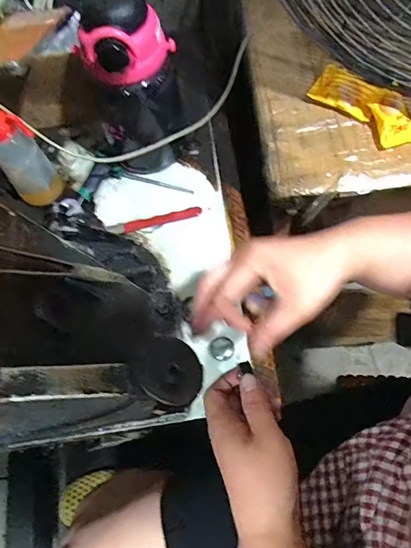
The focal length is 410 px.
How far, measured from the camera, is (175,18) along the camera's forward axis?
73.4 cm

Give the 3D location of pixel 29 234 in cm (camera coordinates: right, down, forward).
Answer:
(-12.2, -2.7, 29.2)

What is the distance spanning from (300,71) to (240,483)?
46.7 cm

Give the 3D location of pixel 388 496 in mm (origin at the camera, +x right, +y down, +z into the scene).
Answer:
(134, 164, 284)

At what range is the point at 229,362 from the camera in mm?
417

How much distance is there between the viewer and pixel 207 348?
1.389 ft

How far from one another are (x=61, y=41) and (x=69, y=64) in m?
0.04

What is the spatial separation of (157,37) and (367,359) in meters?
0.96

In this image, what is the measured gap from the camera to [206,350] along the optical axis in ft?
1.39

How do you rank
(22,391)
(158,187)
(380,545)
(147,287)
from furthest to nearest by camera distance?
(158,187) → (147,287) → (380,545) → (22,391)

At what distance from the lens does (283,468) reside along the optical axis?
0.28 metres

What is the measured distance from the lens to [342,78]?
476mm

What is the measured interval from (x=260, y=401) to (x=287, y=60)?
0.42 meters

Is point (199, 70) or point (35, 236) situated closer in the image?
point (35, 236)

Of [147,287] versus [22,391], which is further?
[147,287]

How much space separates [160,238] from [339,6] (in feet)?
1.04

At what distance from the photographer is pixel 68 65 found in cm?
47.9

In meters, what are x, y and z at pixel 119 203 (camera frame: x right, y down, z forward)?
(-0.105, -0.085, 0.513)

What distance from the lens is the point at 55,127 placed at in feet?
1.86

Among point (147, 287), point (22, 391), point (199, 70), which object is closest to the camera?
point (22, 391)

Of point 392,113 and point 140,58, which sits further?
point 392,113

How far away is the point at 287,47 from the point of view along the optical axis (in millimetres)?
527

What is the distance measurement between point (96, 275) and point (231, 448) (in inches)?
6.50
